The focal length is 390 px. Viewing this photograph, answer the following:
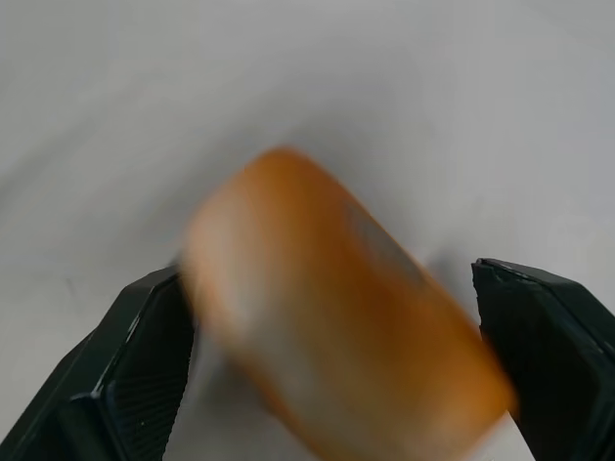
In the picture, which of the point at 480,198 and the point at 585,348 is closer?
the point at 585,348

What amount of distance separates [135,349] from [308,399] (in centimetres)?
3.0

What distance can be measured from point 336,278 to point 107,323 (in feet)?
0.13

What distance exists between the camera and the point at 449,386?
0.213ft

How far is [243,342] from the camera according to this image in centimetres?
6.7

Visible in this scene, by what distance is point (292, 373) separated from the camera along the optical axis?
0.07 meters

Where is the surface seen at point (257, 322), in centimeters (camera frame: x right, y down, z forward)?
(-0.9, 1.6, 6.7)

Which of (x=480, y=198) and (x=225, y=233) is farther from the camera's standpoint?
(x=480, y=198)

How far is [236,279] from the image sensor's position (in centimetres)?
7.0

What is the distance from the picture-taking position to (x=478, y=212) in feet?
0.42

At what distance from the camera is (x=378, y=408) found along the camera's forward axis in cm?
6.4

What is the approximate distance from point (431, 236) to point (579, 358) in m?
0.06

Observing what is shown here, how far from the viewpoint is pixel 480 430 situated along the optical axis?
6.3cm

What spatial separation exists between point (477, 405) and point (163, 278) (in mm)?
62

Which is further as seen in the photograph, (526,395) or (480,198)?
(480,198)

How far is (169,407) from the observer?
73 mm

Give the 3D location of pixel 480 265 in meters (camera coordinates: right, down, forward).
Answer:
(0.042, 0.009, 0.094)

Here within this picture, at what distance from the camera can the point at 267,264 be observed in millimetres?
70

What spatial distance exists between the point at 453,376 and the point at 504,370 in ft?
0.07

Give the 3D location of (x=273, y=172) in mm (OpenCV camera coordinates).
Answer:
(-7, -12, 80)

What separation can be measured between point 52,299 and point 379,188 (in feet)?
0.32
